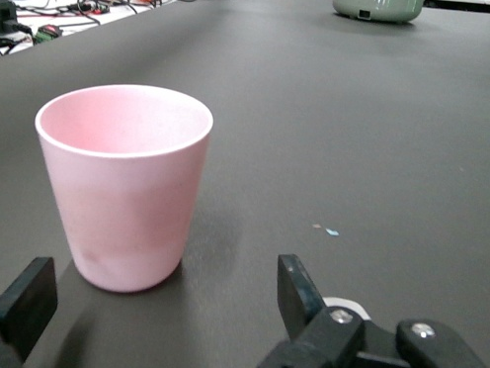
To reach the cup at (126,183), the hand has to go left.
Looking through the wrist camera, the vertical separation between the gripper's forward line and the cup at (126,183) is 4.6 cm up.
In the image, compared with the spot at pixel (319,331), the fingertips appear higher.
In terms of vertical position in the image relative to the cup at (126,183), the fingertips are further down.
